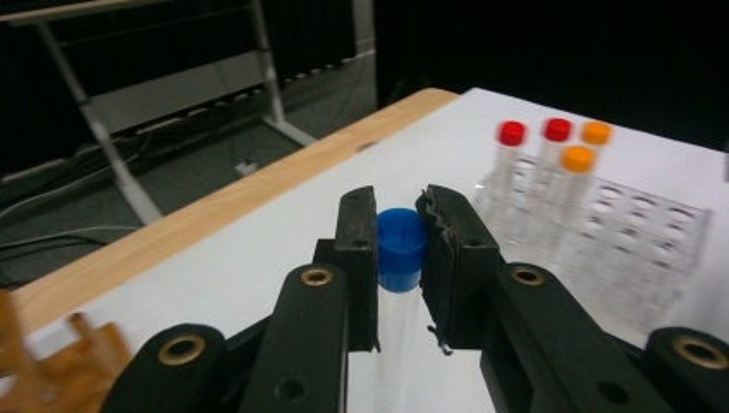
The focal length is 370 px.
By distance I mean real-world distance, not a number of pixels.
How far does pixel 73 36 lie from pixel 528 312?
193.5cm

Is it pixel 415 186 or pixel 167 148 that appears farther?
pixel 167 148

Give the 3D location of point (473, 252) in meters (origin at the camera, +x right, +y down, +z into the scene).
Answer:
(0.021, 0.009, 0.074)

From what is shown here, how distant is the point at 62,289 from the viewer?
37.0 cm

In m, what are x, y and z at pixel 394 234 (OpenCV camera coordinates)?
(0.008, 0.007, 0.095)

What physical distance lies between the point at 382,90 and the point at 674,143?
49.20 inches

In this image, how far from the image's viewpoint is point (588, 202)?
11.72 inches

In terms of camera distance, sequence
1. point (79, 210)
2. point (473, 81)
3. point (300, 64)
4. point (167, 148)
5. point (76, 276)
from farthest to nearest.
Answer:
point (300, 64), point (167, 148), point (79, 210), point (473, 81), point (76, 276)

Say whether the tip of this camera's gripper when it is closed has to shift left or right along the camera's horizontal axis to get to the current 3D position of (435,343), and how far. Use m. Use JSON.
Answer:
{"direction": "right", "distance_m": 0.045}

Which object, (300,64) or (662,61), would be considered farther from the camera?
(300,64)

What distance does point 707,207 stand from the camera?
38.7 cm

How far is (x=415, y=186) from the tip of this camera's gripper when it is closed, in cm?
33.5

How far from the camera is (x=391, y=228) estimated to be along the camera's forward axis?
9.6cm

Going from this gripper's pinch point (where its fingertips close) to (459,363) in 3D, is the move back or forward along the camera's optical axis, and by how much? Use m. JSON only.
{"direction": "forward", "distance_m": 0.157}

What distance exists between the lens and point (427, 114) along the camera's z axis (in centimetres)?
63.2

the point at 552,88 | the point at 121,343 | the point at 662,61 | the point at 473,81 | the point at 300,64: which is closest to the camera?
the point at 121,343

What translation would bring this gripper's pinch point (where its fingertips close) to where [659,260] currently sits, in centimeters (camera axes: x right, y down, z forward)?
(18.9, 2.9, 13.6)

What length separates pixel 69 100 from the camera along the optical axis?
1.68 meters

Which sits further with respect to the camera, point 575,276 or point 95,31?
point 95,31

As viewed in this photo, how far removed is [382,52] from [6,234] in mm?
1581

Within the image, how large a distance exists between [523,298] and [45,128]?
218.8cm

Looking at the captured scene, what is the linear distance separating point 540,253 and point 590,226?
48 mm

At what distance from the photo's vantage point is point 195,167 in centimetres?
167.1

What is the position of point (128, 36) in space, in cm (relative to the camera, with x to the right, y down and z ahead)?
(-100.3, -72.1, 157.0)

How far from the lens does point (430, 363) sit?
27.2 centimetres

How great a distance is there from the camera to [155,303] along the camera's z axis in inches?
12.83

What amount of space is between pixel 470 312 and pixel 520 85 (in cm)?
124.5
